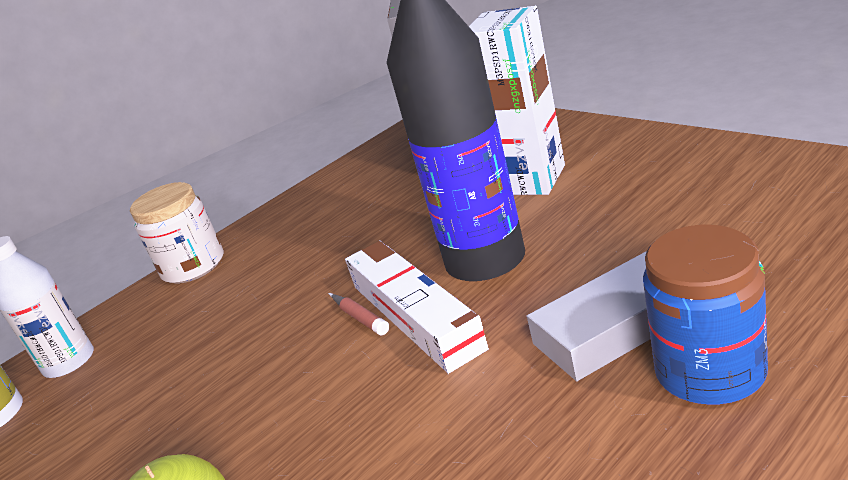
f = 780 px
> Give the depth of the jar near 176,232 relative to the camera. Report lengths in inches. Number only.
36.2
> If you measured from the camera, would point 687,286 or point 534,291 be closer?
point 687,286
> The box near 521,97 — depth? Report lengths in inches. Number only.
33.8
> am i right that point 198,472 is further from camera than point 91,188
No.
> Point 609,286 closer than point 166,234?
Yes.
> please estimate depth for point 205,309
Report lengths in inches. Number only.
35.1
